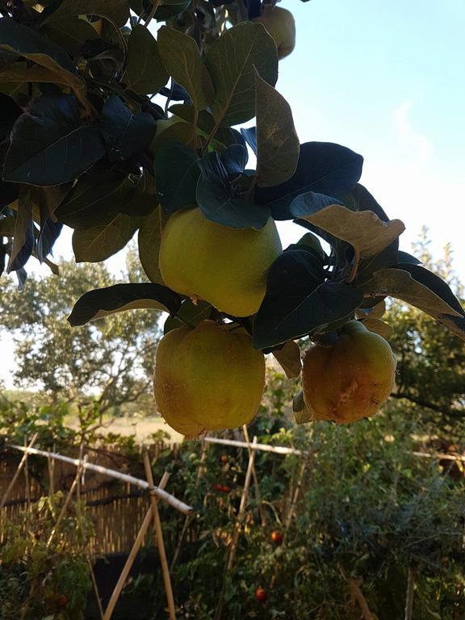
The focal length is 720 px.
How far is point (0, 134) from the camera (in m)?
0.651
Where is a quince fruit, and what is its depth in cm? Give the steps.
Pixel: (218, 261)
Edges: (161, 241), (265, 277)
Apparent span = √((265 − 161)² + (277 − 241)²) = 110 px
Actual span ≈ 8.1 cm
Distance from the camera = focal length × actual span / apparent span = 720 × 8.1 / 110 = 53.0 cm
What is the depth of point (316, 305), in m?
0.521
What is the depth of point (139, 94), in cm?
69.2
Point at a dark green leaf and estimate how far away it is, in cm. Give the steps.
Pixel: (274, 136)
Edges: (256, 72), (278, 184)
Apparent span = √((278 − 256)² + (184 − 72)²) = 114 px
Actual span ≈ 8.4 cm
Distance from the camera = focal length × actual span / apparent span = 720 × 8.4 / 114 = 53.1 cm
